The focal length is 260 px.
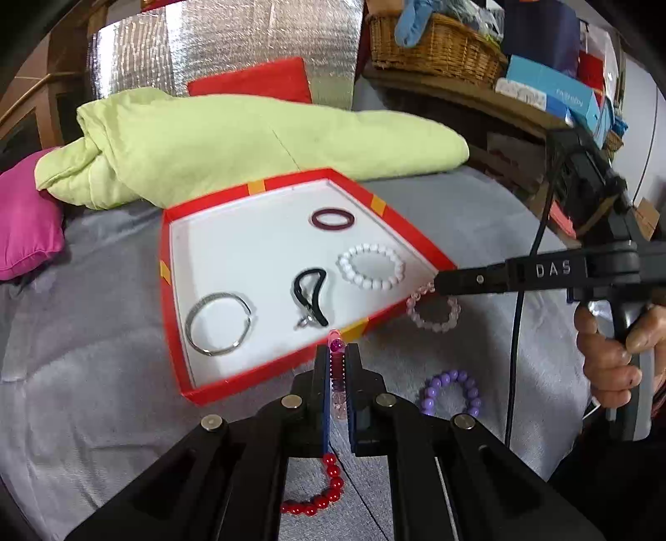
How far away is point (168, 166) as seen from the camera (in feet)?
0.904

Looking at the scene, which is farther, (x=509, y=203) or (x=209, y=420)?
(x=509, y=203)

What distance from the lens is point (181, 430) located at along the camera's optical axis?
5.60 inches

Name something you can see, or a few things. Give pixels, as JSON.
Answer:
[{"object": "pink-and-clear bead bracelet", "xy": [336, 348]}]

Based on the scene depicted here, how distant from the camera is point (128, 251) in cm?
27.8

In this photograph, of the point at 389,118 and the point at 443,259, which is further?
the point at 389,118

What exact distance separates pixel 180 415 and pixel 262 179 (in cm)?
31.7

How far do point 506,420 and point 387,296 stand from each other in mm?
163

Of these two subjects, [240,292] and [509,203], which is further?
[509,203]

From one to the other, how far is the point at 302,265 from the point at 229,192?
173 millimetres

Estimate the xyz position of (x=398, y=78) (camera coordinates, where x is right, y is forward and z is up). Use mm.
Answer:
(222, 634, 703)

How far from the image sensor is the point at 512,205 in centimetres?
45.1

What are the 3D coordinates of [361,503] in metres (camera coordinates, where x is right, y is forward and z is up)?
(0.019, 0.123, -0.145)

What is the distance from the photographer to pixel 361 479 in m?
0.134

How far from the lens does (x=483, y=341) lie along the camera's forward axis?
0.211 meters

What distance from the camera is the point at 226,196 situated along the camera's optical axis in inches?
12.84

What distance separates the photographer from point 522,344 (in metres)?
0.210

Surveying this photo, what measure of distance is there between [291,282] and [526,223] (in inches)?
19.10
